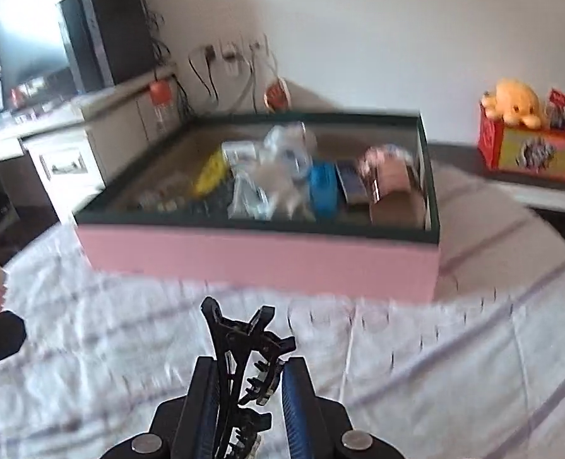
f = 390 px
What's the camera's distance to point (334, 187)? Report lengths in millimetres. Answer: About 348 millimeters.
Tell me the distance from the camera to point (367, 48). Report lengths in millimetres. Answer: About 1168 millimeters.
Kindly provide the distance between point (367, 48) and point (512, 454). Report lengths in millimetres. Answer: About 1256 millimeters.
